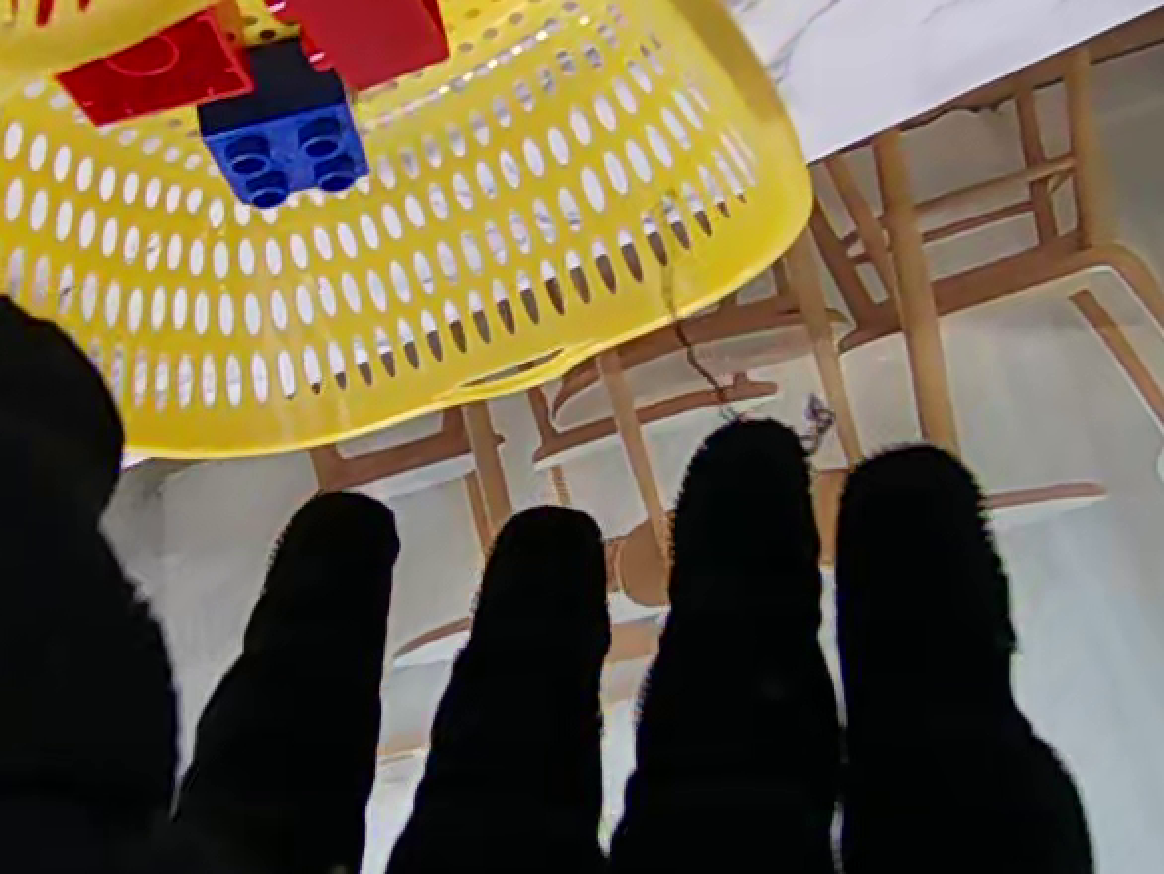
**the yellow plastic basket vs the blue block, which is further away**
yellow plastic basket

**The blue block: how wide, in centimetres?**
3.2

